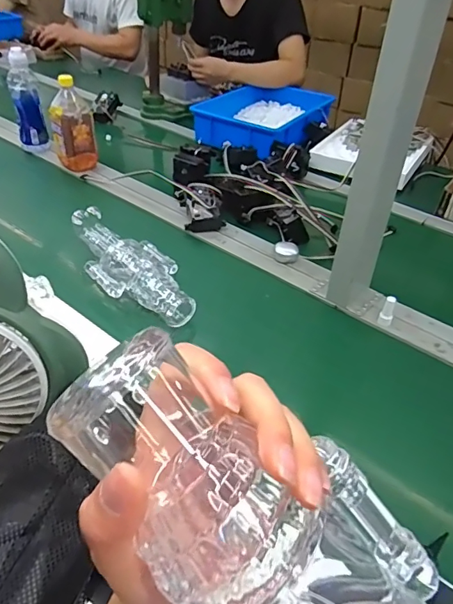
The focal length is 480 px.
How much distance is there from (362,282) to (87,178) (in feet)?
2.256

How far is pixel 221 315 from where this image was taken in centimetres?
105.6

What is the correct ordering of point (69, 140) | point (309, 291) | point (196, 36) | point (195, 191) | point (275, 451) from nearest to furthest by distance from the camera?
point (275, 451) → point (309, 291) → point (195, 191) → point (69, 140) → point (196, 36)

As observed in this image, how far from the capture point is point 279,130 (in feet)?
3.999

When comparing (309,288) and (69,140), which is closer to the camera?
(309,288)

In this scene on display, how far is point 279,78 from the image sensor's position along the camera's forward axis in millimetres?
1493

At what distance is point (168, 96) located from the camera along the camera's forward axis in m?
1.479

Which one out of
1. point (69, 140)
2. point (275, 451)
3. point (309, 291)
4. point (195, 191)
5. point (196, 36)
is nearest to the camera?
point (275, 451)

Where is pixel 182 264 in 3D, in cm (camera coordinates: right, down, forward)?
(-9.4, -7.9, 100.5)

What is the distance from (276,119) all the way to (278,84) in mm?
104

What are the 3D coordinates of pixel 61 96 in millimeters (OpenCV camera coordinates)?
(-367, -459, 1059)

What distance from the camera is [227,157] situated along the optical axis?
1.152m

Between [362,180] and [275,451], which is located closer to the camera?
[275,451]

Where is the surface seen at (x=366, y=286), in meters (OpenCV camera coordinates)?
(0.238, -0.026, 0.810)

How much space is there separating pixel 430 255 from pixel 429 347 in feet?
2.638

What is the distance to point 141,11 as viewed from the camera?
1298mm

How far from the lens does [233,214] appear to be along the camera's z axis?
100.4 centimetres

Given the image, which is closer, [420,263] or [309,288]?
[309,288]

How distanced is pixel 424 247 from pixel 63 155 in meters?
1.053

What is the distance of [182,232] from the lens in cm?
97.3

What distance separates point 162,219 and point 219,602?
88.0 centimetres

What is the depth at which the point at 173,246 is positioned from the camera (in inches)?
38.93

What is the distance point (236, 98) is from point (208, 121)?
275mm
